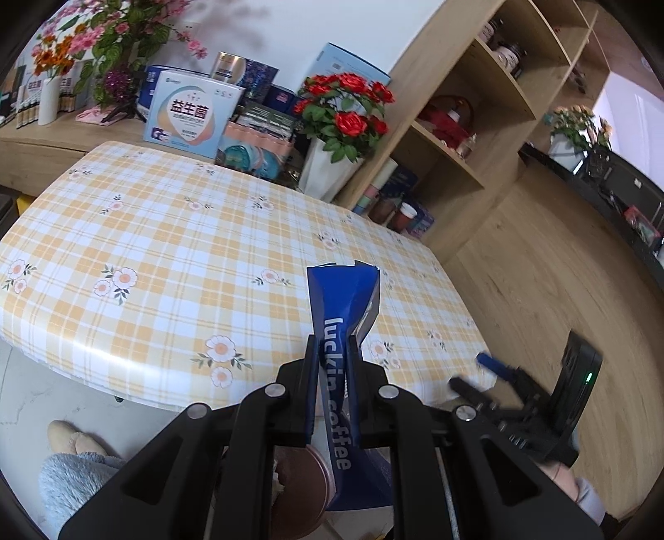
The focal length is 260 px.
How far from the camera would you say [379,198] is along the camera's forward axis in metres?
0.900

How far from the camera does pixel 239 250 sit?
1.414ft

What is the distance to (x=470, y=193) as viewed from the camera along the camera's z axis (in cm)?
84.8

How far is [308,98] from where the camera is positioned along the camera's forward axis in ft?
2.063

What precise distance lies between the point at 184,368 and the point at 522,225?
3.471 ft

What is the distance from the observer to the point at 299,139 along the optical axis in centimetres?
83.6

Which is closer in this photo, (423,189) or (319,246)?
(319,246)

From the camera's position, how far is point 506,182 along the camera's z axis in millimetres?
769

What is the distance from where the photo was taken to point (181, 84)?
1.568 feet

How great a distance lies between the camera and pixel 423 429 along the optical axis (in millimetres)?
58

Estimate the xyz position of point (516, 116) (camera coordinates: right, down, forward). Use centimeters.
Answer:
(73.2, -62.9, 65.2)

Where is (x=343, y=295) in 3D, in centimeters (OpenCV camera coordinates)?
(0.7, 1.0, 12.7)

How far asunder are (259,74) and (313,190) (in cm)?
44.3

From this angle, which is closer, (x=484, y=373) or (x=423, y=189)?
(x=484, y=373)

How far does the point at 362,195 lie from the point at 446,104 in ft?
1.885

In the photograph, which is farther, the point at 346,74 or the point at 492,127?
the point at 492,127

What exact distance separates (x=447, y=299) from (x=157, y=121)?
1064 mm

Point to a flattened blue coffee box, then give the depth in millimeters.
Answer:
(342, 308), 123 millimeters
